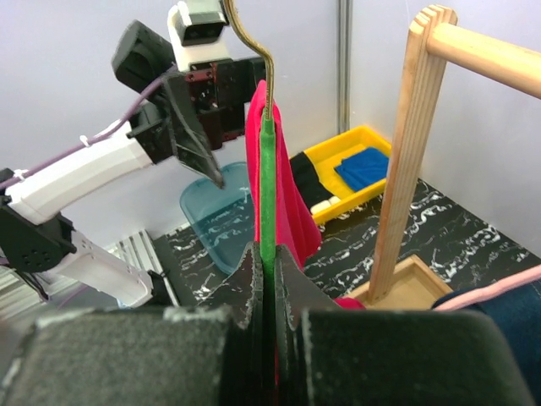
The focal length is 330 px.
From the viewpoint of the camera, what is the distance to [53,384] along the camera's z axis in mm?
30

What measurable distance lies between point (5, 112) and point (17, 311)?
1.662ft

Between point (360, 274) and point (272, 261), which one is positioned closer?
point (272, 261)

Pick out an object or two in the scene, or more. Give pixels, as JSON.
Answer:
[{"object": "green hanger", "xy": [268, 181]}]

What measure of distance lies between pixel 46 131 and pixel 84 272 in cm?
35.8

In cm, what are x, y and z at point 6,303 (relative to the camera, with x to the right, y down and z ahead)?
(-70.1, 25.3, 85.7)

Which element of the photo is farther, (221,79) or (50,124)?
(50,124)

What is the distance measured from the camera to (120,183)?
0.844 meters

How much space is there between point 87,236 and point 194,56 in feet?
2.382

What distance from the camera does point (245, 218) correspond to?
0.947 m

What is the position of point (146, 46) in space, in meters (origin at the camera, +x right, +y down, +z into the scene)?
(-0.142, -0.178, 0.367)

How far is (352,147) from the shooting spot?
1084 mm

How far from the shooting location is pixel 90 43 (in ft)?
2.123

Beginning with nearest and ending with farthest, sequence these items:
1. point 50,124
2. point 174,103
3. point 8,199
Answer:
point 174,103 → point 8,199 → point 50,124

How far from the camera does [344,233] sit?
2.848ft

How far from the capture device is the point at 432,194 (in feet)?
2.990

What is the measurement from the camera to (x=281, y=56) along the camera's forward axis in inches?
34.27

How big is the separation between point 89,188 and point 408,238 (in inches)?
27.96
